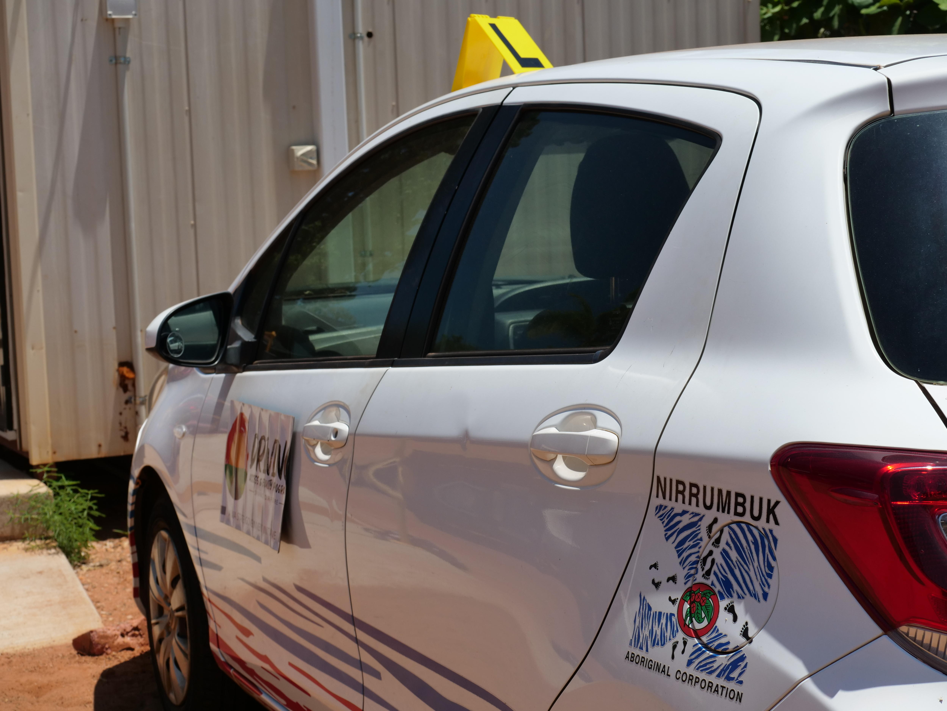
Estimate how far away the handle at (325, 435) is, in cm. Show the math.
Edges: (303, 429), (347, 436)
Actual size ~ 7.9 cm
Size in the image = sqrt((347 - 303)**2 + (436 - 429)**2) = 45 px
Focal length ~ 1910 px
Distance = focal length * actual size / size in the image = 1910 * 7.9 / 45 = 335.3 cm
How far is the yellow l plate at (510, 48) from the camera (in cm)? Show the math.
Edges: (456, 65), (552, 65)
Actual size ~ 17.6 cm
Size in the image = 552 - 456 = 96 px
Distance = focal length * actual size / size in the image = 1910 * 17.6 / 96 = 350.2 cm
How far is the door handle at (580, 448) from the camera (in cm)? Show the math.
Edges: (530, 444), (617, 448)
Actual size ~ 11.2 cm
Size in the image = sqrt((617 - 530)**2 + (448 - 444)**2) = 87 px
Distance = focal length * actual size / size in the image = 1910 * 11.2 / 87 = 245.9 cm
